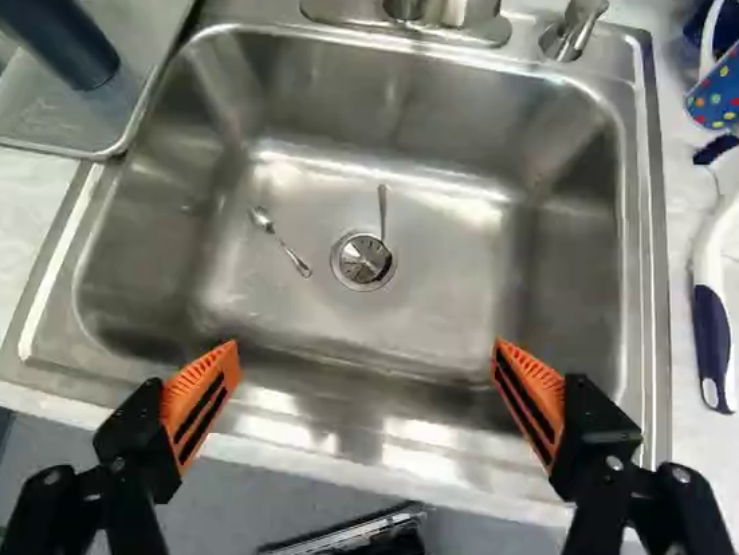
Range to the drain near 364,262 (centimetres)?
About 41.6 centimetres.
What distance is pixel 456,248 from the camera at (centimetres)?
The depth is 44.0 centimetres.
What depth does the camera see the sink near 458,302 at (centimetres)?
Maybe 40.6 centimetres.
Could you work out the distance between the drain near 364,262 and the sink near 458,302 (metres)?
It comes to 0.129 metres.
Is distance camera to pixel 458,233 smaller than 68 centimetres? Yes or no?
Yes.
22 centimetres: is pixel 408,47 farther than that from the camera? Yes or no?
Yes.
